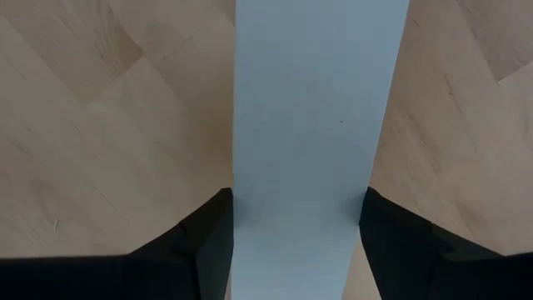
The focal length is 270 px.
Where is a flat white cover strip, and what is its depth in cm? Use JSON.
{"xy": [312, 108], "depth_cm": 8.7}
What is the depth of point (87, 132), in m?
0.150
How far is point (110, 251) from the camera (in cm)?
17.3
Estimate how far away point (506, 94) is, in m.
0.136
